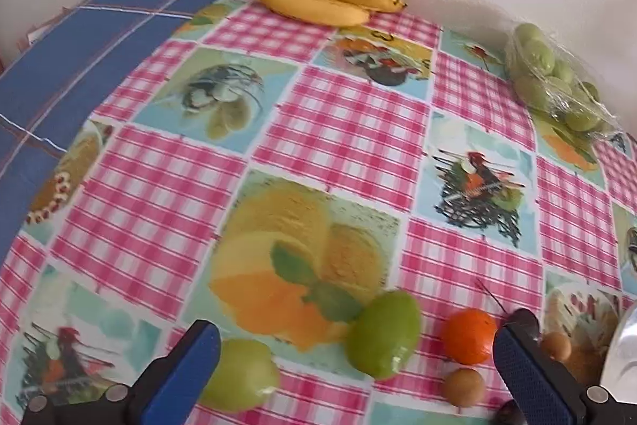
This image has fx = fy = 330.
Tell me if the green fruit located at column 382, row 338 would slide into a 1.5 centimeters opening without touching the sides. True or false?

False.

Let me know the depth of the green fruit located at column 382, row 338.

16.3 centimeters.

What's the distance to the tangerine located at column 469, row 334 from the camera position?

17.6 centimeters.

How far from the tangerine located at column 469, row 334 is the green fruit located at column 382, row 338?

5.4 centimeters.

